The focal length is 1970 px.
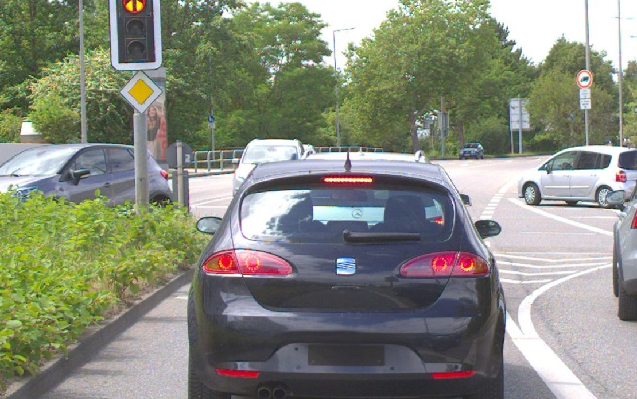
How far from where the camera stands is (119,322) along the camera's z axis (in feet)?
50.6

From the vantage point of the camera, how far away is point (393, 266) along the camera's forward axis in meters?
10.2

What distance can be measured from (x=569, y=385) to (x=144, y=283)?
525 cm

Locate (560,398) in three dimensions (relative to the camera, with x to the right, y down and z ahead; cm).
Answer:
(151, 123, 1221)

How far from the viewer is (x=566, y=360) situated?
14.4 metres

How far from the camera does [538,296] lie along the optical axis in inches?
802

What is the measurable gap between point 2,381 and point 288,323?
1550 millimetres

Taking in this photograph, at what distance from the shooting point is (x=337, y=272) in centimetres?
1018

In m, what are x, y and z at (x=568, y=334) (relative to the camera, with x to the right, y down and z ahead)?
(2.09, 1.12, 16.41)

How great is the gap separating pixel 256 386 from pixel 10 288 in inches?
170

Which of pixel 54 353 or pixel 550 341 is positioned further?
pixel 550 341

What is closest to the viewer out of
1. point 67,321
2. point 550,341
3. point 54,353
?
point 54,353

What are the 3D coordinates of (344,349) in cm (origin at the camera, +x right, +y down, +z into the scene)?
(13, 77, 1011)

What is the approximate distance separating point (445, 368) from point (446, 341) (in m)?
0.14

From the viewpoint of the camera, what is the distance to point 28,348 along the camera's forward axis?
1159 centimetres

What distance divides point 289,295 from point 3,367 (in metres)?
1.50

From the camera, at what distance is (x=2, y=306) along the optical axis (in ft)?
38.5

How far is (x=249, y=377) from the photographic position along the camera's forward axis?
33.4ft

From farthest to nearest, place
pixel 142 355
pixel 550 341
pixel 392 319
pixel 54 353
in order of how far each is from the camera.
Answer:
1. pixel 550 341
2. pixel 142 355
3. pixel 54 353
4. pixel 392 319

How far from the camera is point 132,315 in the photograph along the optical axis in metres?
16.2

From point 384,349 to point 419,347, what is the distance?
18 centimetres

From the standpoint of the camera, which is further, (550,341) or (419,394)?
(550,341)

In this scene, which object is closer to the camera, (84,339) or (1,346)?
(1,346)
